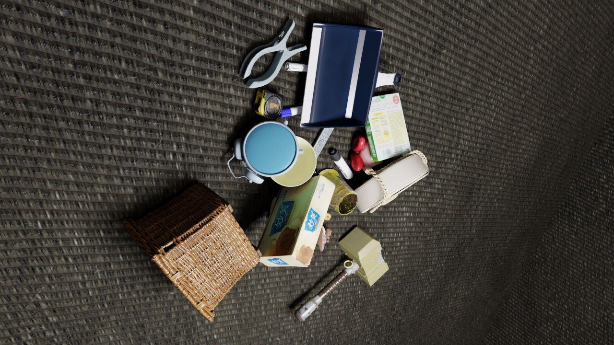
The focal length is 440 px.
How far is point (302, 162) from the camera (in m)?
1.007
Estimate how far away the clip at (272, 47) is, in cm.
90.9
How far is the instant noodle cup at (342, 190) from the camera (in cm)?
117.4
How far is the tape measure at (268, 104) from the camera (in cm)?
96.4
